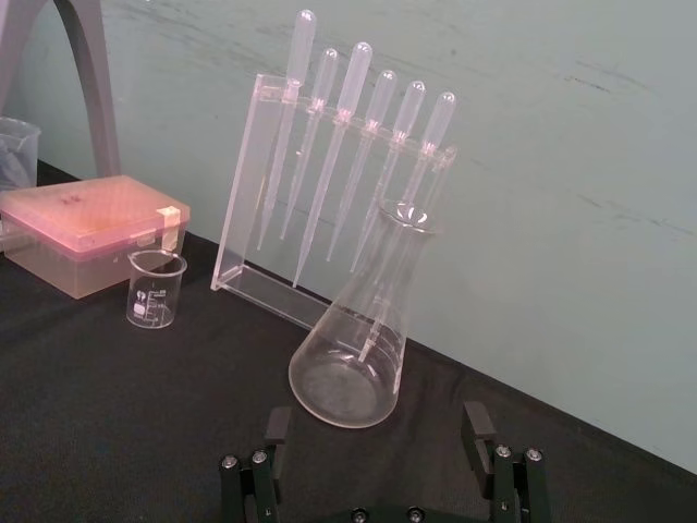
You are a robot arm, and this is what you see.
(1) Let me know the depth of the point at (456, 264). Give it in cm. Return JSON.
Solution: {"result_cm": 65.1}
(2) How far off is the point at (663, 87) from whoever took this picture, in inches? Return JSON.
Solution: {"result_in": 19.6}
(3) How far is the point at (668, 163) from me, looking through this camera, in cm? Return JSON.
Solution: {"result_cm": 52.0}
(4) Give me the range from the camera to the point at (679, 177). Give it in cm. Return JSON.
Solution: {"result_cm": 52.0}
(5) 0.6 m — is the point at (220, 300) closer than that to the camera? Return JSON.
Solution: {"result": true}
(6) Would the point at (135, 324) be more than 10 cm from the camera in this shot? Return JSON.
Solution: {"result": true}
